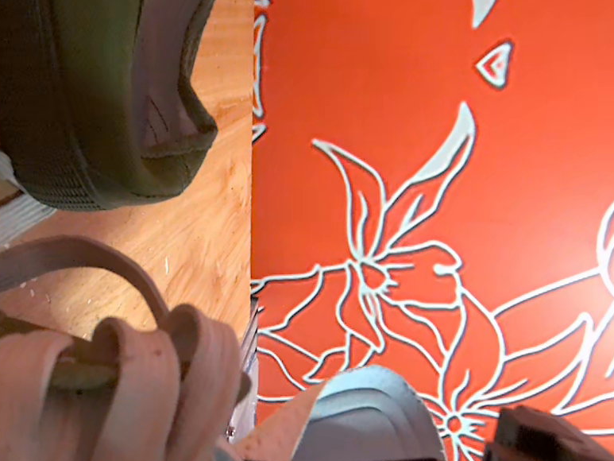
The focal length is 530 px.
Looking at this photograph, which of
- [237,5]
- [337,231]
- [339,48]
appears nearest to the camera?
[237,5]

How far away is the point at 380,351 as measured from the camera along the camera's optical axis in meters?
0.760

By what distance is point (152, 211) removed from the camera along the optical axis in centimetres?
31.9

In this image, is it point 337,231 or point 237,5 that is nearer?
point 237,5

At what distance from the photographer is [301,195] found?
713 millimetres

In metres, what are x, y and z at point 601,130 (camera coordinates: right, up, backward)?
(0.295, 0.094, -0.667)

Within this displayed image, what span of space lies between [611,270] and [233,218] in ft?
1.439

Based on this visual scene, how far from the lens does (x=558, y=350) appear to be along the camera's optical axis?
736mm

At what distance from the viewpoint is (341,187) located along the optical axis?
2.318ft

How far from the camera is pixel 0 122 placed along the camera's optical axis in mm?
157

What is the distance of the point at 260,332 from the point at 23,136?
2.093ft

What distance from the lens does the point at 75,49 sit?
140mm

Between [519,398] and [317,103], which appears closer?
[317,103]

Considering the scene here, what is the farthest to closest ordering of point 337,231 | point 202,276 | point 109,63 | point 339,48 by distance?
point 337,231 → point 339,48 → point 202,276 → point 109,63

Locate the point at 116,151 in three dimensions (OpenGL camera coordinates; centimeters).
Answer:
(-5.9, 2.3, -15.8)

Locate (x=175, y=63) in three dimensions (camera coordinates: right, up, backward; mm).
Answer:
(-49, 57, -196)

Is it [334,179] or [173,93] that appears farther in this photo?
[334,179]

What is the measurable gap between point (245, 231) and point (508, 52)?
0.328 m

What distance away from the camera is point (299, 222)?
72.3cm

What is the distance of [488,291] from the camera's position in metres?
0.725

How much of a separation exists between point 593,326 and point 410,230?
0.231 metres

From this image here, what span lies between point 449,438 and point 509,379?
11.1 centimetres

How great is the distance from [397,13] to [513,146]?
0.619ft
